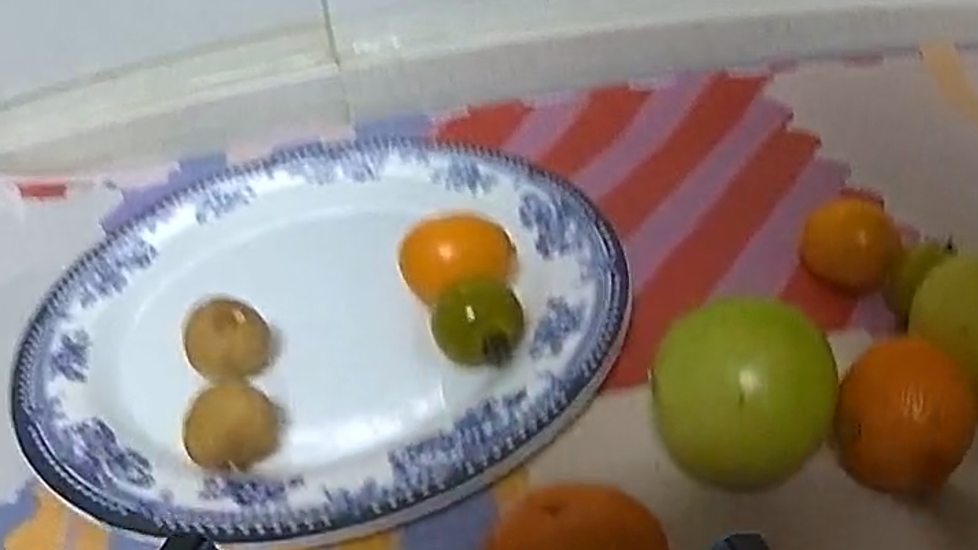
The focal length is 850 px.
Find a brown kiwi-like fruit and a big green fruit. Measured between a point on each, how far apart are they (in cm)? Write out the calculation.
Brown kiwi-like fruit: at (234, 426), depth ≈ 23.2 cm
Big green fruit: at (745, 382), depth ≈ 19.6 cm
Offset in the image plane ≈ 13.4 cm
Depth offset = 23.2 - 19.6 = 3.6 cm
Distance = √(offset in the image plane² + depth offset²) = √(13.4² + 3.6²) = 13.9 cm
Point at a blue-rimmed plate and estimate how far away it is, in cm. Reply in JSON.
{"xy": [393, 433], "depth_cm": 24.5}
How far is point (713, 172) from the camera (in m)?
0.347
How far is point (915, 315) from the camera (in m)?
0.221
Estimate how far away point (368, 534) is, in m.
0.208
